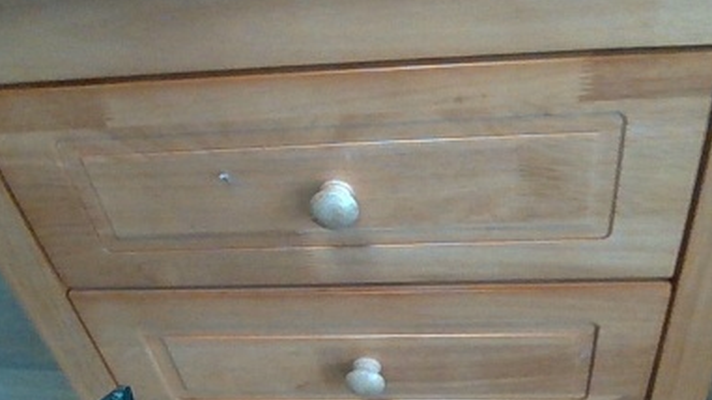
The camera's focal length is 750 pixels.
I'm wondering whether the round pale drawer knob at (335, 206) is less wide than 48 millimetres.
yes
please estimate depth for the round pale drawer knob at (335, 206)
The camera is 378 millimetres from the round pale drawer knob at (335, 206).
